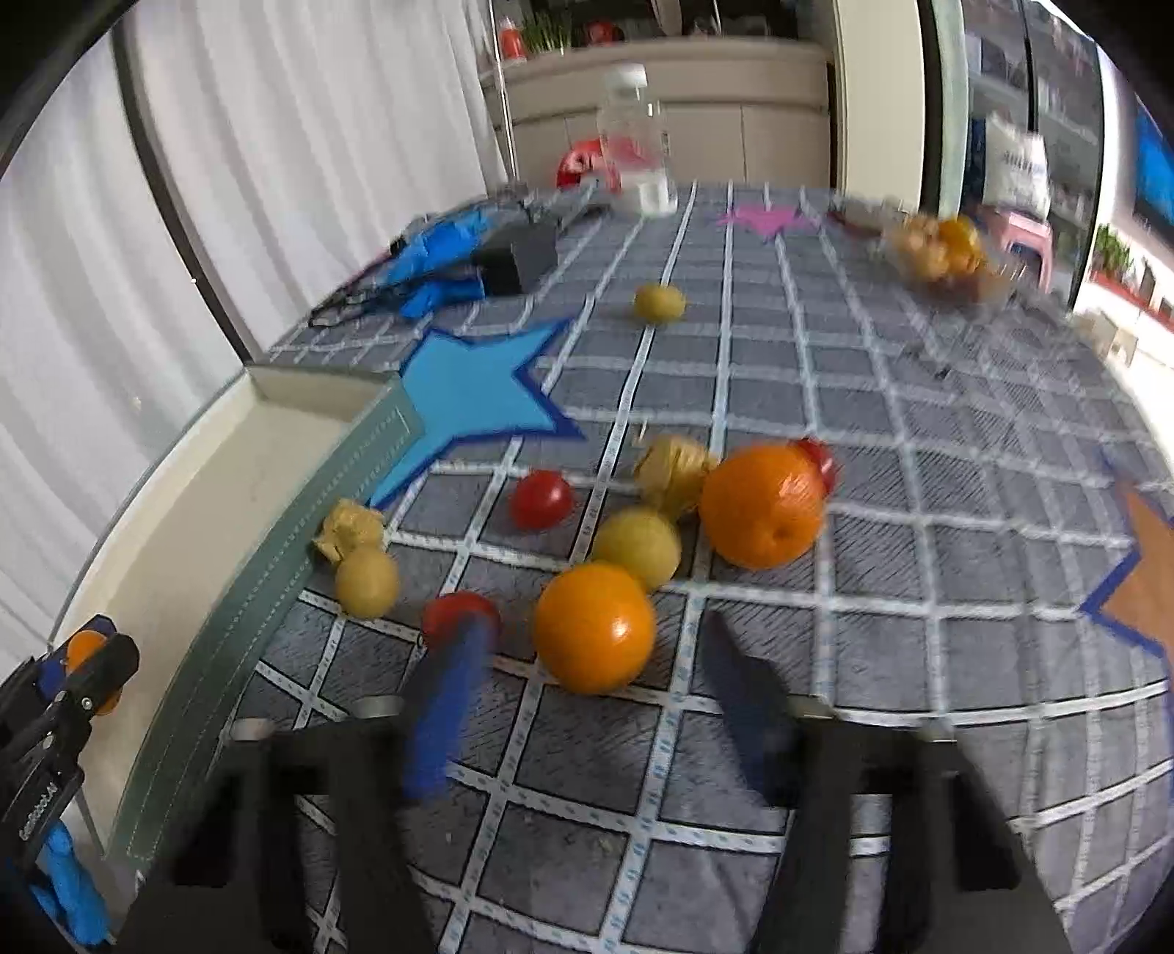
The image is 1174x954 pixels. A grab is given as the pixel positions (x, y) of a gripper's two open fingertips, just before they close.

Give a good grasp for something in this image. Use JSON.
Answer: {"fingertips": [[678, 501], [839, 534]]}

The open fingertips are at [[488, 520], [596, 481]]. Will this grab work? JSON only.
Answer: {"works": true}

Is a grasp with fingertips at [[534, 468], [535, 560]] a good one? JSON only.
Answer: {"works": true}

